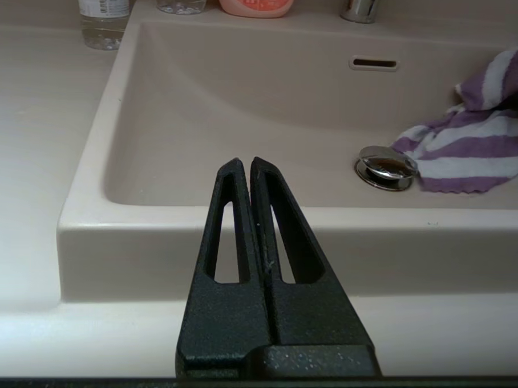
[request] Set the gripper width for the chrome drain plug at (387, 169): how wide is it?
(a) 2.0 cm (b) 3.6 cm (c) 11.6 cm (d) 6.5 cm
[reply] d
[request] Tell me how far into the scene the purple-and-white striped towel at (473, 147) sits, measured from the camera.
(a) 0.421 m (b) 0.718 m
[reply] a
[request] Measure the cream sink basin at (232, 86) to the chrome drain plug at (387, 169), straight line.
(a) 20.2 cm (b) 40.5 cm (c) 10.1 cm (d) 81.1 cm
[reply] a
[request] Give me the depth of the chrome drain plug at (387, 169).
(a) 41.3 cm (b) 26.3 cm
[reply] a
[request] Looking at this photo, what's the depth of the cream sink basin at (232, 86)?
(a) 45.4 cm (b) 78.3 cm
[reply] a
